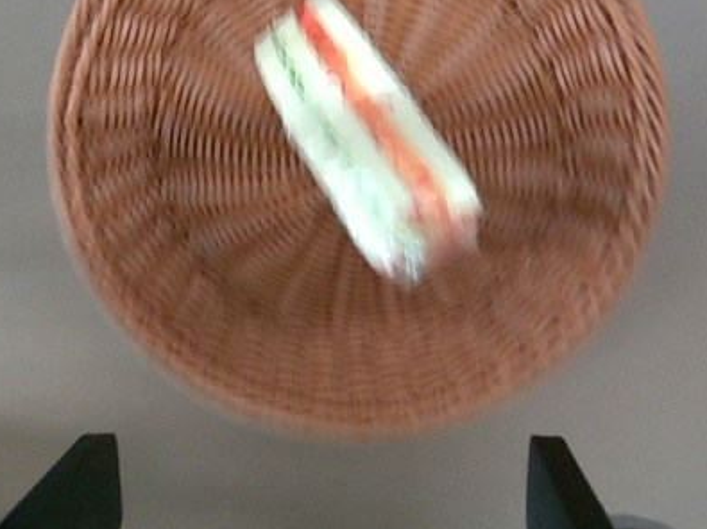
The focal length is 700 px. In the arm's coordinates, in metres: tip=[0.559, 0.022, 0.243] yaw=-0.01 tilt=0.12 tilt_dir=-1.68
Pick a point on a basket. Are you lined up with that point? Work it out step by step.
Basket: at (161, 268)
Going straight down, the gripper lands at: (360, 200)
Error right in the picture ≈ -0.107 m
Error up in the picture ≈ -0.029 m
Picture right, in the arm's axes = (cos(yaw), sin(yaw)) = (cos(-0.01), sin(-0.01)) = (1.000, -0.010)
Picture up, in the arm's axes = (-sin(yaw), cos(yaw)) = (0.010, 1.000)
Move = error right · picture right + error up · picture up = -0.107 · (1.000, -0.010) + (-0.029) · (0.010, 1.000) = (-0.107, -0.028) m
Goal = tip + move = (0.559, 0.022) + (-0.107, -0.028) = (0.452, -0.006) m
Distance to move = √((-0.107)² + (-0.028)²) = 0.111 m
Lined up (within 0.02 m)? 0.111 ≥ 0.02, so no
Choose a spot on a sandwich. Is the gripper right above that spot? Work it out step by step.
Sandwich: at (367, 134)
Going straight down, the gripper lands at: (360, 200)
Error right in the picture ≈ 0.006 m
Error up in the picture ≈ 0.051 m
Picture right, in the arm's axes = (cos(yaw), sin(yaw)) = (cos(-0.01), sin(-0.01)) = (1.000, -0.010)
Picture up, in the arm's axes = (-sin(yaw), cos(yaw)) = (0.010, 1.000)
Move = error right · picture right + error up · picture up = 0.006 · (1.000, -0.010) + 0.051 · (0.010, 1.000) = (0.007, 0.051) m
Goal = tip + move = (0.559, 0.022) + (0.007, 0.051) = (0.566, 0.073) m
Distance to move = √(0.007² + 0.051²) = 0.051 m
Lined up (within 0.02 m)? 0.051 ≥ 0.02, so no
